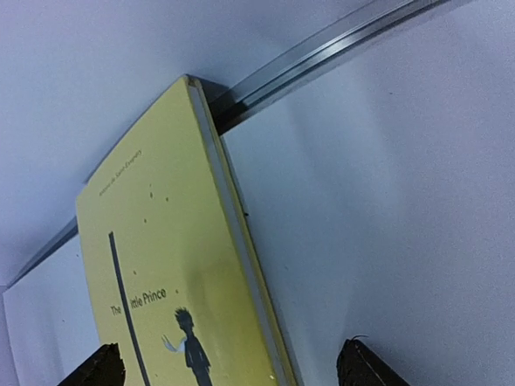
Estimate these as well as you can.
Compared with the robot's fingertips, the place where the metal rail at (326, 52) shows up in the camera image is higher.
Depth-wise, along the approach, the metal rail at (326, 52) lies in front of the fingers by 3 in.
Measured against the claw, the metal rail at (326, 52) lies right.
